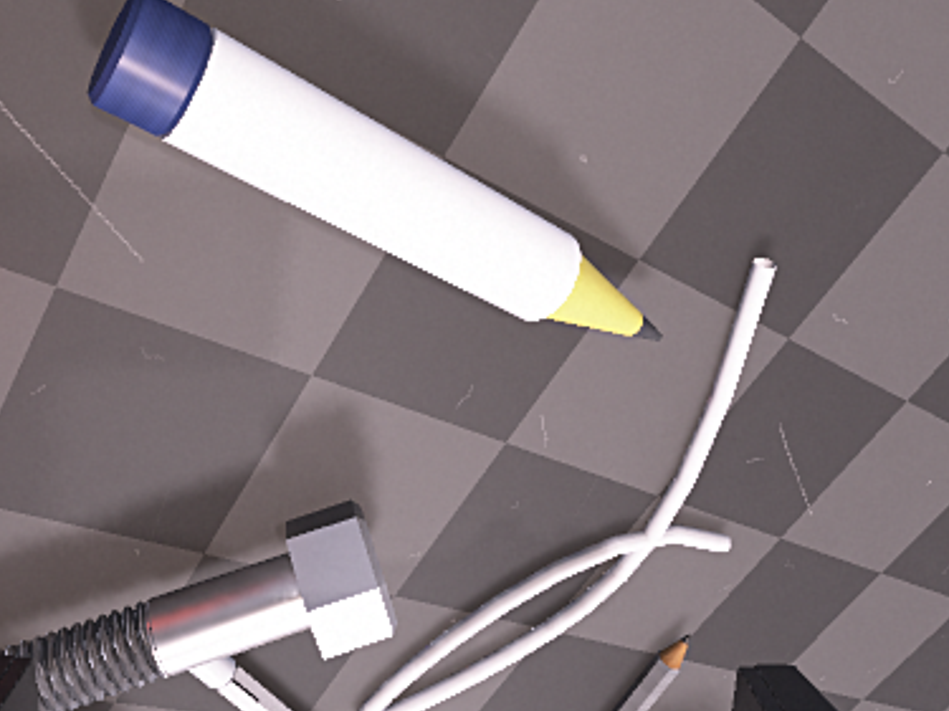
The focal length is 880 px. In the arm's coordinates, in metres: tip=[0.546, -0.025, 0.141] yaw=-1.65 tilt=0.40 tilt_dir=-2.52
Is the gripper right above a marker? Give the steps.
Marker: pixel (342, 168)
Where the gripper would land: (293, 369)
Error right in the picture ≈ 0.006 m
Error up in the picture ≈ 0.045 m
Picture right, in the arm's axes = (cos(yaw), sin(yaw)) = (cos(-1.65), sin(-1.65)) = (-0.079, -0.997)
Picture up, in the arm's axes = (-sin(yaw), cos(yaw)) = (0.997, -0.079)
Move = error right × picture right + error up × picture up = 0.006 × (-0.079, -0.997) + 0.045 × (0.997, -0.079) = (0.044, -0.010) m
Target = tip + move = (0.546, -0.025) + (0.044, -0.010) = (0.590, -0.035) m
Length of the move = √(0.044² + (-0.010)²) = 0.045 m
Lined up (within 0.02 m)? 0.045 ≥ 0.02, so no
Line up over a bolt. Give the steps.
Bolt: pixel (218, 616)
Where the gripper would land: (293, 369)
Error right in the picture ≈ -0.020 m
Error up in the picture ≈ -0.043 m
Picture right, in the arm's axes = (cos(yaw), sin(yaw)) = (cos(-1.65), sin(-1.65)) = (-0.079, -0.997)
Picture up, in the arm's axes = (-sin(yaw), cos(yaw)) = (0.997, -0.079)
Move = error right × picture right + error up × picture up = -0.020 × (-0.079, -0.997) + (-0.043) × (0.997, -0.079) = (-0.041, 0.023) m
Target = tip + move = (0.546, -0.025) + (-0.041, 0.023) = (0.505, -0.002) m
Length of the move = √((-0.041)² + 0.023²) = 0.047 m
Lined up before the move (within 0.02 m)? 0.047 ≥ 0.02, so no
